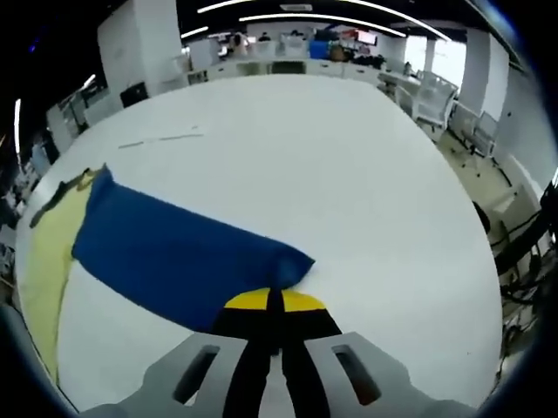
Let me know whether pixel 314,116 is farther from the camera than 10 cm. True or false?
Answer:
True
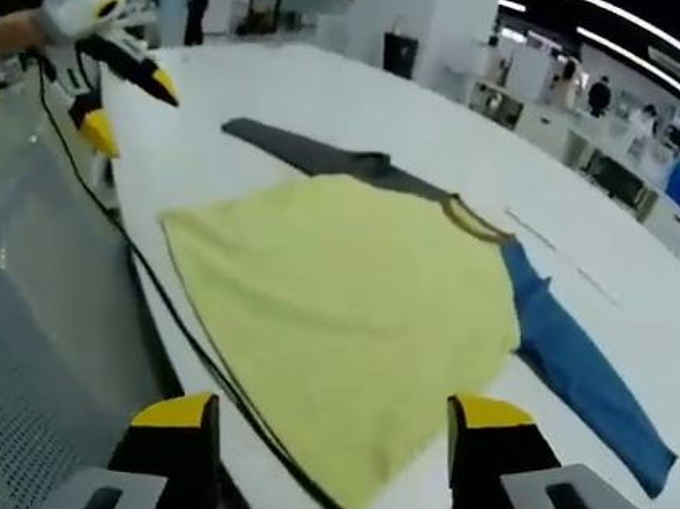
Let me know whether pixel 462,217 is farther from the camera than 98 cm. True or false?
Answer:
False
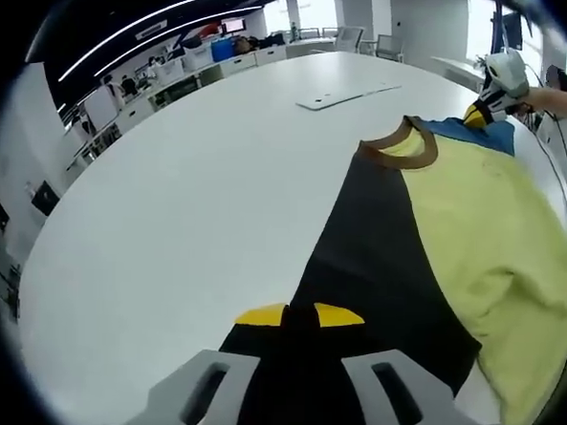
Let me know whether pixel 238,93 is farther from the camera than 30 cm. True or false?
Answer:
True
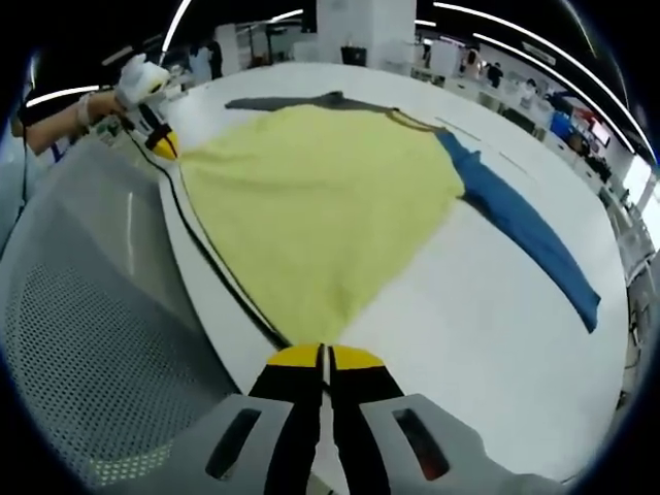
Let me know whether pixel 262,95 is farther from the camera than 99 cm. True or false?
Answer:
False
